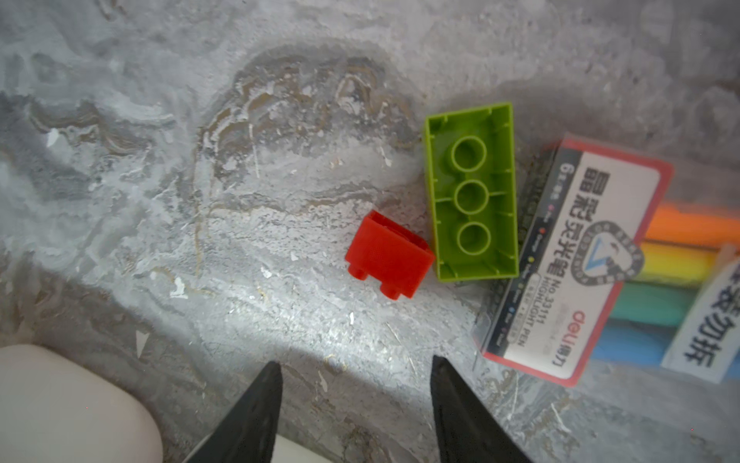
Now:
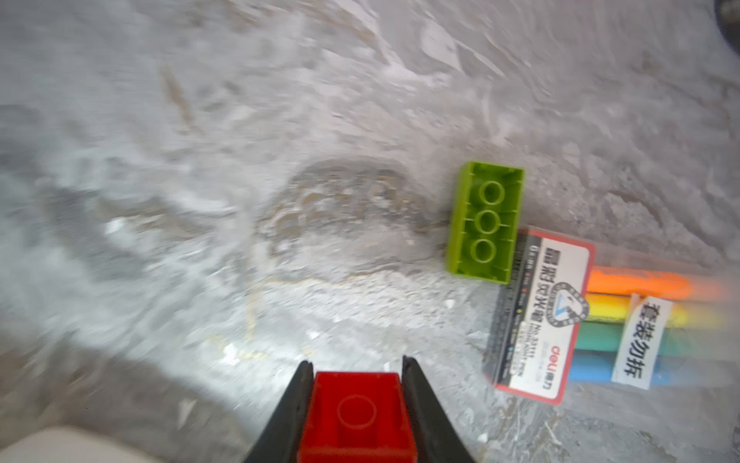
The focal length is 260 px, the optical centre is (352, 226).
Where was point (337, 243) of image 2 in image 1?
[294, 162]
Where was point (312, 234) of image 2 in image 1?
[263, 150]
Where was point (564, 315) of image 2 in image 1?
[601, 269]
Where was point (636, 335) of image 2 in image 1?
[717, 306]
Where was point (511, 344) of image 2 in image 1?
[513, 303]
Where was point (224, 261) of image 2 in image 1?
[166, 182]
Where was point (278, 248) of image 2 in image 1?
[223, 167]
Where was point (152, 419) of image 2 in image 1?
[112, 346]
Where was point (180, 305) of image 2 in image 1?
[126, 231]
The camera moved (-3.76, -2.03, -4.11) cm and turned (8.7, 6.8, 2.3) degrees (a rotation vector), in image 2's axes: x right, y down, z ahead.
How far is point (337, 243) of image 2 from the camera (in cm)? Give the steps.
Same point in image 1: (294, 162)
Lens distortion: small
With the camera's turn undone = (294, 162) rotated by (-8.7, -6.8, -2.3) degrees = (261, 204)
Shift in x = 261 - 337 = -76 px
Pixels from centre = 261 - 352 = -91 px
Depth = (focal length * move right - pixels from centre * move ahead) / shift = (260 * (-3.76) - (-91) * (-4.11)) / (-76) = (-977.6 - 374.01) / (-76) = -1351.61 / (-76) = 17.8 cm
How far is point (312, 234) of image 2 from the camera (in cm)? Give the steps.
Same point in image 1: (263, 150)
Lens distortion: small
With the camera's turn undone = (263, 150) rotated by (-8.7, -6.8, -2.3) degrees = (228, 193)
Shift in x = 228 - 312 = -84 px
Pixels from centre = 228 - 352 = -124 px
Depth = (focal length * move right - pixels from centre * move ahead) / shift = (260 * (-3.76) - (-124) * (-4.11)) / (-84) = (-977.6 - 509.64) / (-84) = -1487.24 / (-84) = 17.7 cm
